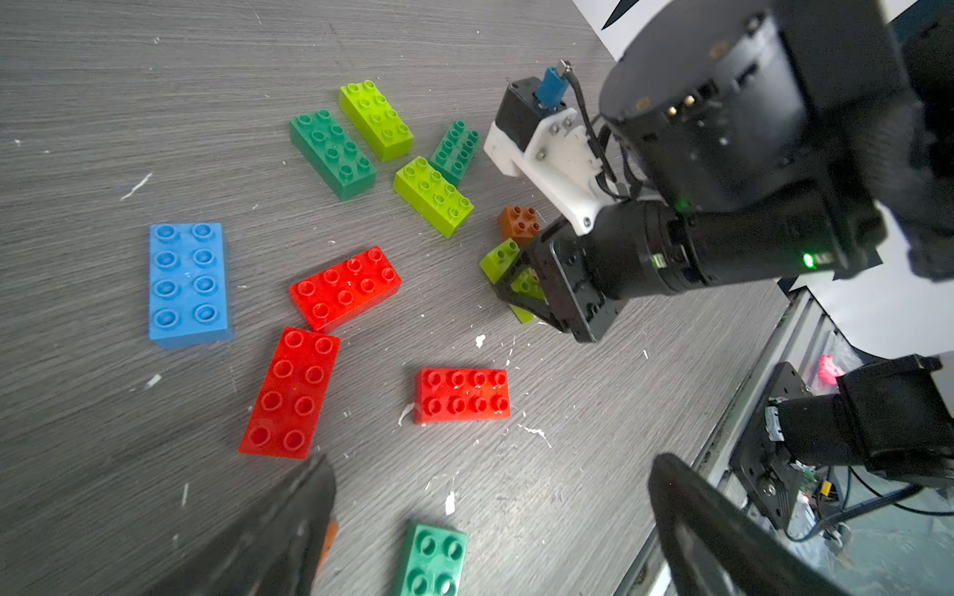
Input: What's the move from fingertips to the blue brick located at (188, 283), per gripper axis? Use cm.
Output: 16.2 centimeters to the left; 0.8 centimeters up; 10.0 centimeters forward.
Input: left or right for the dark green brick located at (433, 559)
Output: Left.
Input: How far does the hand need to go straight ahead to be even with the dark green brick located at (433, 559)? Use cm.
Output: ~3.6 centimeters.
